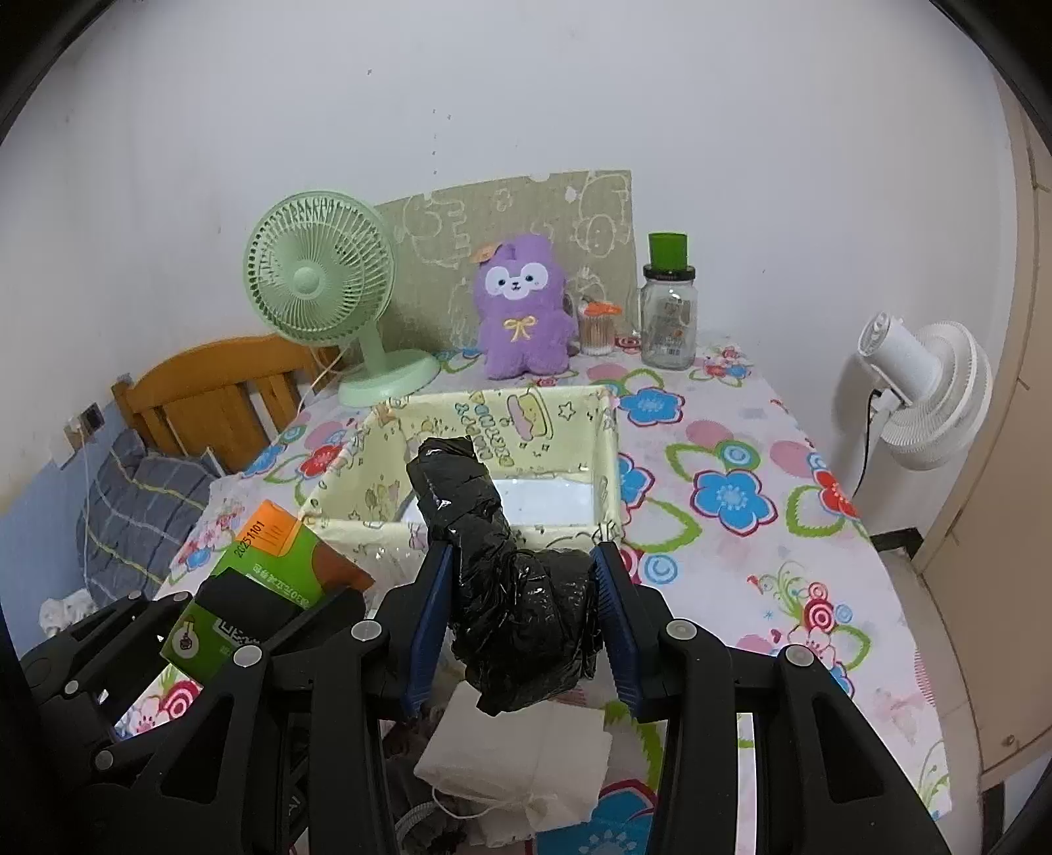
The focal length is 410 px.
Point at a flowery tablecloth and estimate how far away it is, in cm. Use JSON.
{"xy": [723, 494], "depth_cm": 32.7}
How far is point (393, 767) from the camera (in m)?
0.15
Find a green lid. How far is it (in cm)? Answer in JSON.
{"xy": [669, 252], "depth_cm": 44.7}
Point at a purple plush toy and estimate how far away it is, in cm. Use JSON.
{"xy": [522, 308], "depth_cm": 53.0}
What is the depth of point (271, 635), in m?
0.10
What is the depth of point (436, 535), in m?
0.12
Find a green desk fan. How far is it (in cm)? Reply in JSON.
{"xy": [323, 282], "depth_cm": 41.9}
